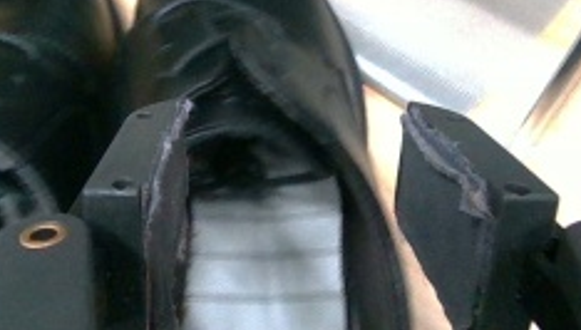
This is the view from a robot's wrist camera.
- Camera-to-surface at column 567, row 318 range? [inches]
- 2.7 in.
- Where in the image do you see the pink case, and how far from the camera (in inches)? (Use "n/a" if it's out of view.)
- n/a
